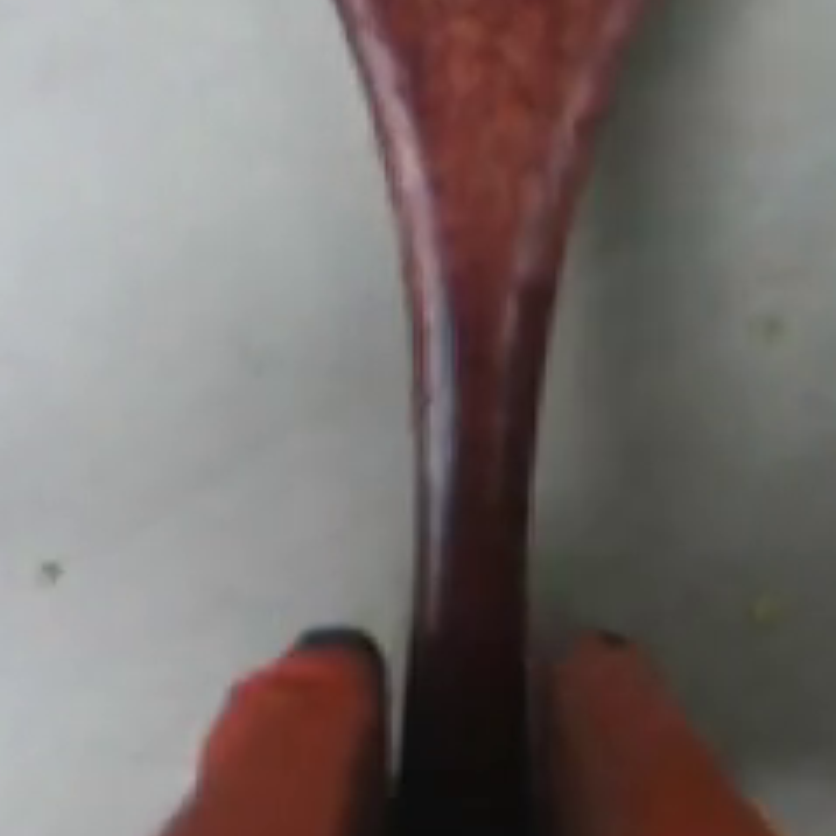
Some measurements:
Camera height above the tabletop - 0.12 metres
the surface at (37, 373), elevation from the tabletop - 0.00 metres
